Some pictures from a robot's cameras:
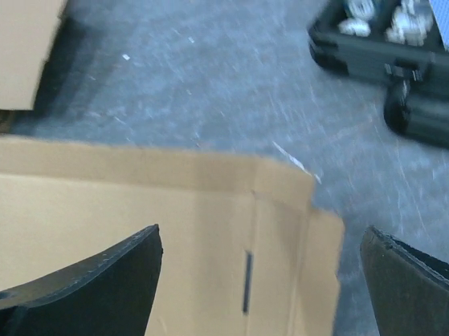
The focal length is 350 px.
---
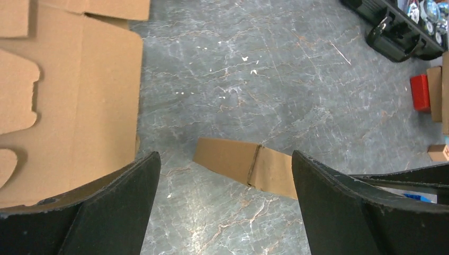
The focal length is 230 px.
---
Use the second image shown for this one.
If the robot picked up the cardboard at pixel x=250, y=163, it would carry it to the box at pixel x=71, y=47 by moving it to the left in the frame.
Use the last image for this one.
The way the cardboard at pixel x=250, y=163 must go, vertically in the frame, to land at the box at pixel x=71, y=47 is up.
